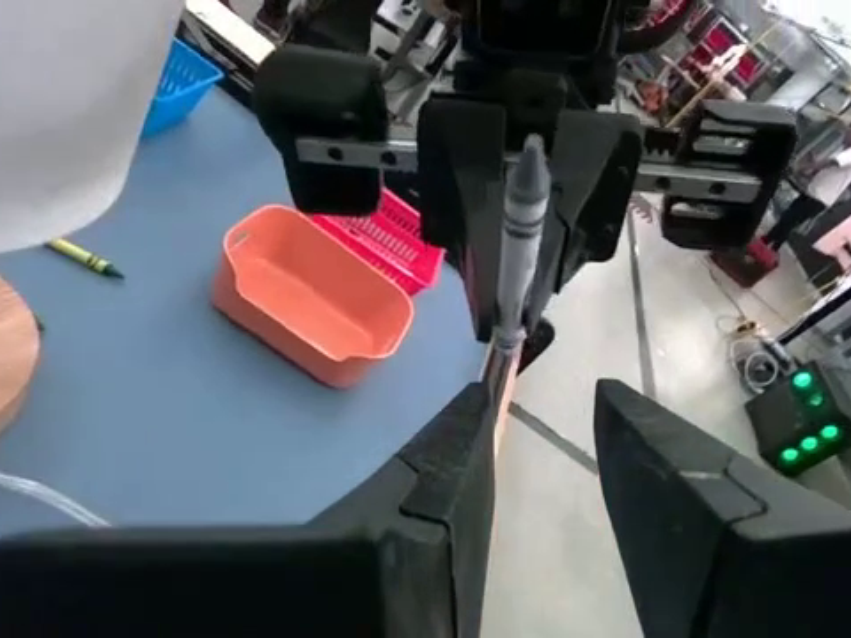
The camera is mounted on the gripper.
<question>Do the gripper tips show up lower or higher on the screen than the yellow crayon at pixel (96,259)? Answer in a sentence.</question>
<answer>In the picture, the gripper tips appear lower than the yellow crayon at pixel (96,259).</answer>
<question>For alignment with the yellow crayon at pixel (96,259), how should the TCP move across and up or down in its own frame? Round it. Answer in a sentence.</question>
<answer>To line the gripper up with the yellow crayon at pixel (96,259) in its own frame, it should move 30 cm left and 5 cm down.</answer>
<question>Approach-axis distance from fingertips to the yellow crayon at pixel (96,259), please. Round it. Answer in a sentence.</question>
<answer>Ignoring sideways offset, the yellow crayon at pixel (96,259) is ahead of the fingertips along the gripper's pointing direction by 32 cm.</answer>
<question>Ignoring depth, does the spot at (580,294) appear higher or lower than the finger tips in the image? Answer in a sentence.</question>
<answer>The spot at (580,294) is higher in the image.</answer>
